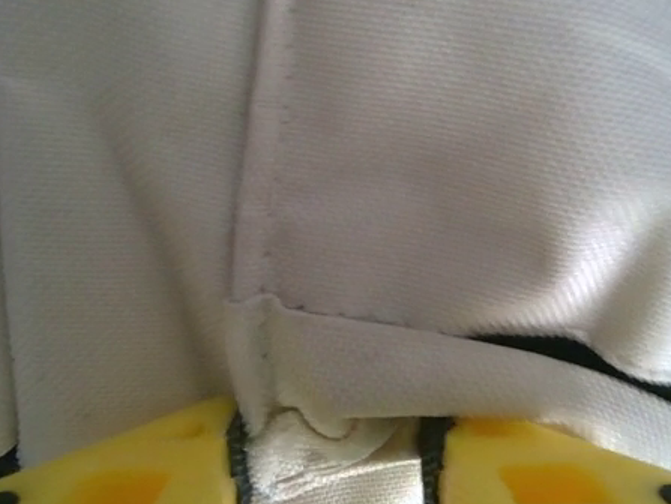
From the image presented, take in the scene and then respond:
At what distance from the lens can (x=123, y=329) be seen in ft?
0.290

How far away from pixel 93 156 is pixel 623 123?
0.250ft

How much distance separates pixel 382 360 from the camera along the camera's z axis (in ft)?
0.260

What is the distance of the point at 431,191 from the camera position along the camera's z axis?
0.277 feet

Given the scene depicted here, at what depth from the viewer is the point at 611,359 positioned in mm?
89

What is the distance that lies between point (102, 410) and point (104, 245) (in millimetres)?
25

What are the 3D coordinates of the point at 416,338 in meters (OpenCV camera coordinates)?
(0.011, 0.011, 0.081)

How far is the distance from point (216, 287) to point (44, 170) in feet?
0.097

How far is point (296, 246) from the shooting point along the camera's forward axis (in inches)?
3.25

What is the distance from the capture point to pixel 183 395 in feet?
0.302

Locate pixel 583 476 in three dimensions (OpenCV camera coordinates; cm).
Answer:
(2.8, 2.6, 7.0)

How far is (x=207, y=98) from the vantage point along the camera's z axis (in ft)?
0.273

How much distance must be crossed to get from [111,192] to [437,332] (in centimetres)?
5.1

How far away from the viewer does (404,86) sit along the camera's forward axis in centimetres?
8.2

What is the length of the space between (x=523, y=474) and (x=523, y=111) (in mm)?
53

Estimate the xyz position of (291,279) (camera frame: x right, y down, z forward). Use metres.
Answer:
(-0.006, 0.004, 0.082)

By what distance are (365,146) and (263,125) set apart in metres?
0.015

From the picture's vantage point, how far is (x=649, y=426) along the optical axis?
0.083 metres
